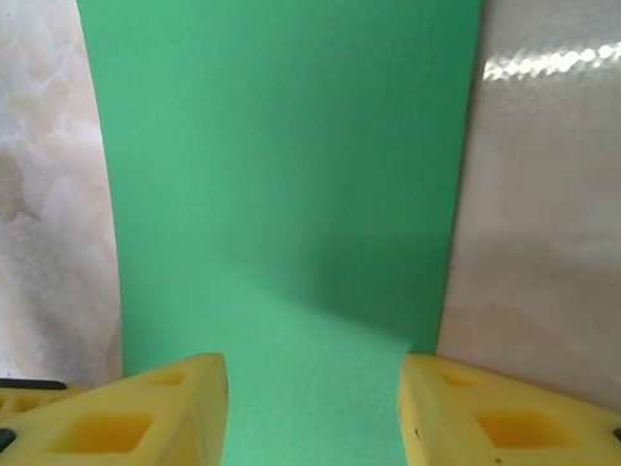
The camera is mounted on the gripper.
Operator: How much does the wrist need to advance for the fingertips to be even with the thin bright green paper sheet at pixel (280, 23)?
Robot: ~1.0 inches
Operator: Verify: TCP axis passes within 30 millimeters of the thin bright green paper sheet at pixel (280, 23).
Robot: no
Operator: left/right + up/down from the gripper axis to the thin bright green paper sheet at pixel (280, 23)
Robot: left by 0.3 inches / up by 2.3 inches
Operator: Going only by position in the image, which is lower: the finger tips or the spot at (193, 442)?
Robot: the spot at (193, 442)
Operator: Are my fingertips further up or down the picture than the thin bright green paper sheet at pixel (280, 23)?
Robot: down
